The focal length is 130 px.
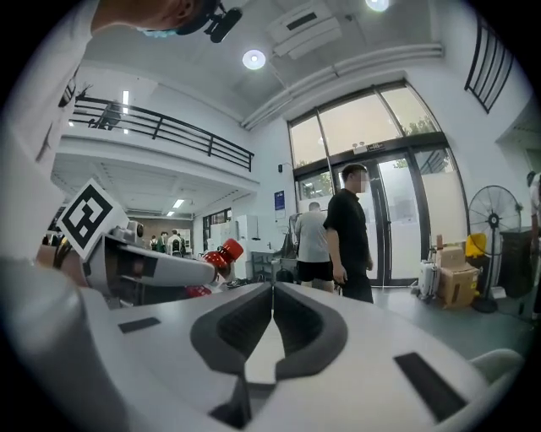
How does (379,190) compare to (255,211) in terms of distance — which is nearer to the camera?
(379,190)

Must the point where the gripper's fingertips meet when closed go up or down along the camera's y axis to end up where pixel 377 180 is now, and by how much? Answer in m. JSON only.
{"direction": "up", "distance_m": 0.791}

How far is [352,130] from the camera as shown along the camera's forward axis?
2.24 meters

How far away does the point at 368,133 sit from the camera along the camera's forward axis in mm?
2027

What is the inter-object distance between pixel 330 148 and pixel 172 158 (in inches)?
132.91

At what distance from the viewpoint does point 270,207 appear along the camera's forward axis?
10.600 feet

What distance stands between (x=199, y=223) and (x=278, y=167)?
4.75 metres

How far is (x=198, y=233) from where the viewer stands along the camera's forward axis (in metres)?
5.63

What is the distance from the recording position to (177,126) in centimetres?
215.8

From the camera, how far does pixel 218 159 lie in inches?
105.83

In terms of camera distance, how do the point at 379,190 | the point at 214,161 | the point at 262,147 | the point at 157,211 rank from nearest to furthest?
the point at 379,190 < the point at 214,161 < the point at 262,147 < the point at 157,211

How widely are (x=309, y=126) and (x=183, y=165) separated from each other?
327.1cm

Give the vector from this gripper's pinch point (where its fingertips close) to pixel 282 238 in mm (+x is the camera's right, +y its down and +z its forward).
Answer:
(227, 375, 2821)

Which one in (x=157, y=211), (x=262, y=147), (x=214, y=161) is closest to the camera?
(x=214, y=161)

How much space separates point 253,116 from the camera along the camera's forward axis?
3.34 m

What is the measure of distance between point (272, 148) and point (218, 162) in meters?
1.58

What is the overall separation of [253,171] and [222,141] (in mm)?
1240

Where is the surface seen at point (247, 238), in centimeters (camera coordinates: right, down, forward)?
(-67.4, 48.1, 326.2)

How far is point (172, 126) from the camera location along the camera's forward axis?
2055 mm

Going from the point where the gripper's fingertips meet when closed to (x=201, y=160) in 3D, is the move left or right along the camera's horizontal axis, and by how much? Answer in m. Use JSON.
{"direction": "left", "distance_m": 1.511}

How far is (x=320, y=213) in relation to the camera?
1.81m

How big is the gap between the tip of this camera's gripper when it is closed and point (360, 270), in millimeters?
976

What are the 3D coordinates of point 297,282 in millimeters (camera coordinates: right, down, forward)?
(404, 1056, 2021)

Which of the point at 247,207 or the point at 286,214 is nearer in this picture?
the point at 286,214

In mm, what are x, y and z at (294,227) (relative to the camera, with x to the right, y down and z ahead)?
(458, 161, 2710)

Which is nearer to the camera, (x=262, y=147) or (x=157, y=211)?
(x=262, y=147)

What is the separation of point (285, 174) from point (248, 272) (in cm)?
259.4
